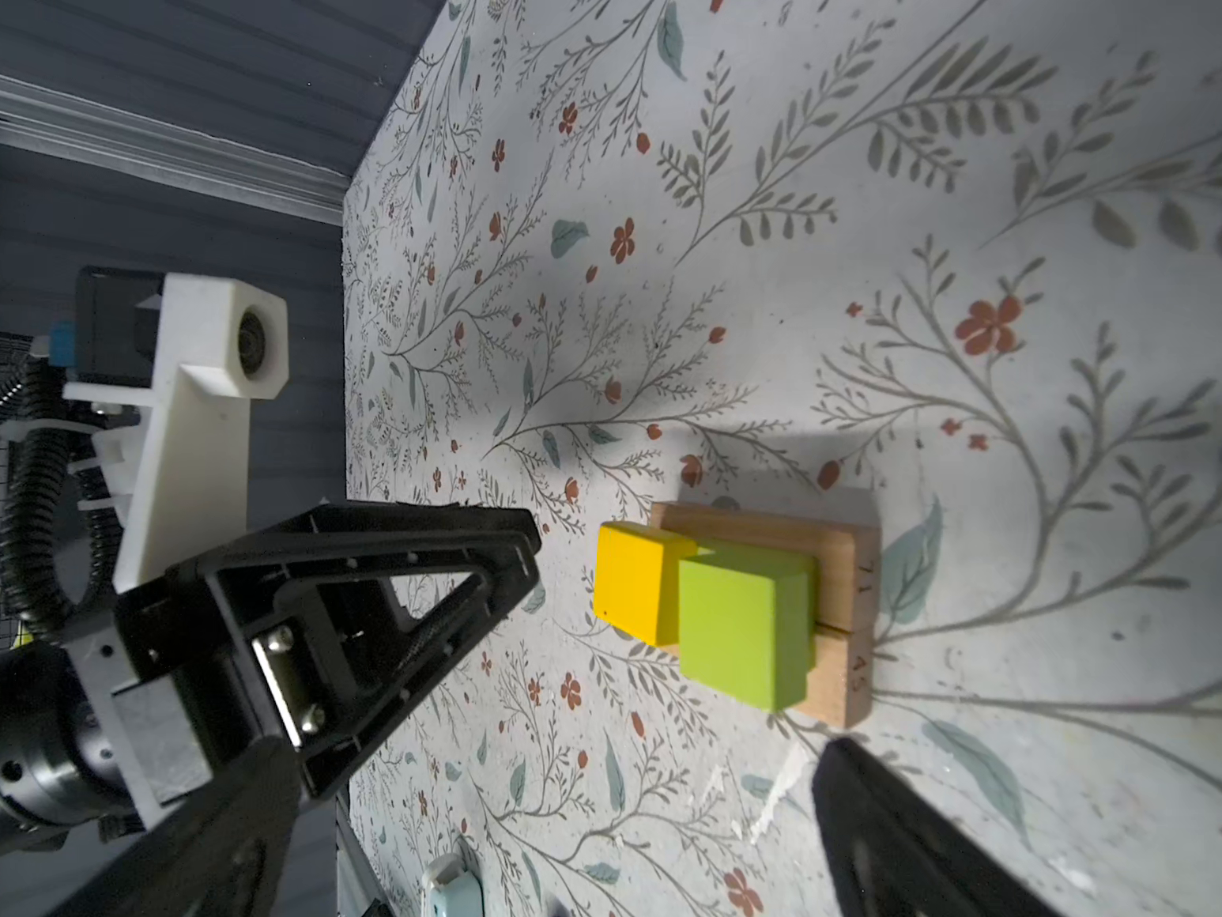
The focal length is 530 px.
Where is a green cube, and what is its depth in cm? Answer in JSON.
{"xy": [744, 587], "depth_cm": 13.0}
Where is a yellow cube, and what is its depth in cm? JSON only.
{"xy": [639, 555], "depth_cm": 16.1}
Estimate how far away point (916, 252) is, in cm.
13.9
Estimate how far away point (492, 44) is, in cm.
33.2
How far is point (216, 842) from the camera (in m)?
0.07
